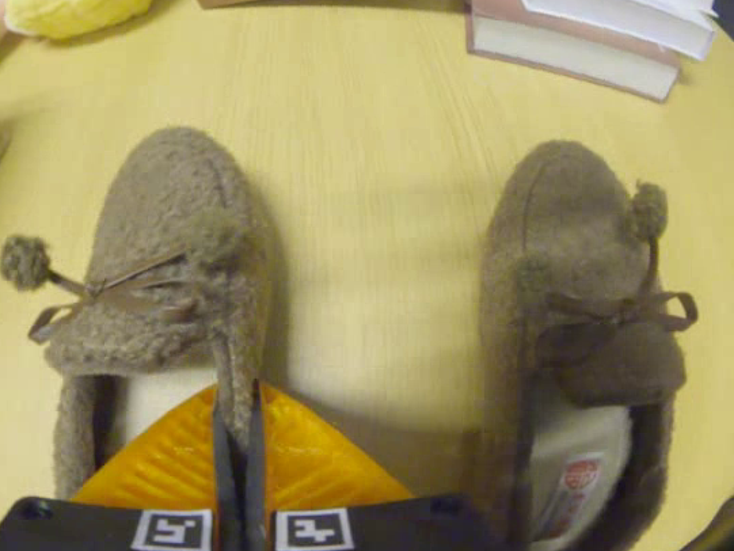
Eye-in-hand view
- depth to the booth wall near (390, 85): Not in view.
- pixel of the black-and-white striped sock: Not in frame.
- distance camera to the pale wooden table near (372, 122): 26.3 cm.
